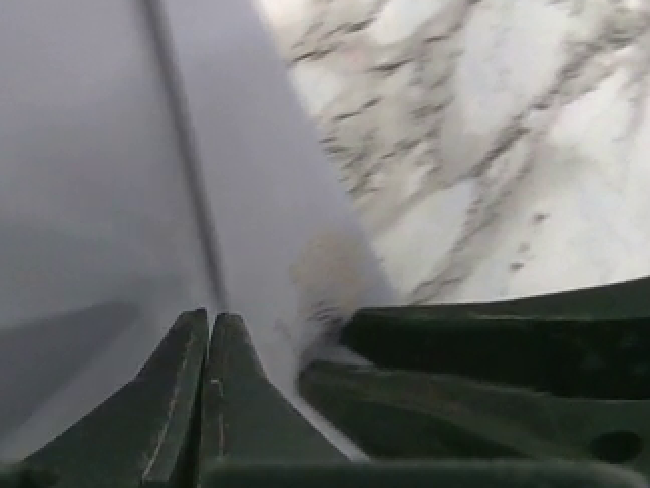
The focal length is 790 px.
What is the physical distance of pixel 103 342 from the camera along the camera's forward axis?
0.157m

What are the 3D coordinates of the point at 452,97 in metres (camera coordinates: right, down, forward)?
(0.036, -0.043, 0.233)

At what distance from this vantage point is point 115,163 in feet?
0.492

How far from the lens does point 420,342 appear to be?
20.4 cm

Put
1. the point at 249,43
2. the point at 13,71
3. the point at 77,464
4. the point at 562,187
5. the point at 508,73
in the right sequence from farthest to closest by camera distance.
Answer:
the point at 562,187 → the point at 508,73 → the point at 249,43 → the point at 13,71 → the point at 77,464

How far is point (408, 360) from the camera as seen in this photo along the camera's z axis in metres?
0.210

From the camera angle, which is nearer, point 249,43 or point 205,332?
point 205,332

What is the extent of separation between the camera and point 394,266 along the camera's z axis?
228mm

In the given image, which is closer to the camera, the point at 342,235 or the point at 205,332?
the point at 205,332

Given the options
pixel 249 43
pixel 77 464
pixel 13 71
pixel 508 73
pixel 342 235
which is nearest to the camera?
pixel 77 464

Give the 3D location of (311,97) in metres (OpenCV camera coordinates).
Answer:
(-0.003, -0.035, 0.190)

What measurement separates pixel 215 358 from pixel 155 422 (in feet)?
0.090

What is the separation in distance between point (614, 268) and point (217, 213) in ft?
0.740

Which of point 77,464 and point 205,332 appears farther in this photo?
point 205,332

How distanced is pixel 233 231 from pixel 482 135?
104 millimetres

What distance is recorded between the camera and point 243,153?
175mm

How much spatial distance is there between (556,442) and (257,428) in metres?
0.080

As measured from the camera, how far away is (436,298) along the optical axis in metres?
0.247

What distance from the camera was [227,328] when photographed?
0.441ft

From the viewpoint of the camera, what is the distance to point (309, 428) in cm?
9.1

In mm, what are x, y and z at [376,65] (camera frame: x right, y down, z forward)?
(13, -46, 204)

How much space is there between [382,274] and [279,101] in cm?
6.4

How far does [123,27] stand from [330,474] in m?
0.129
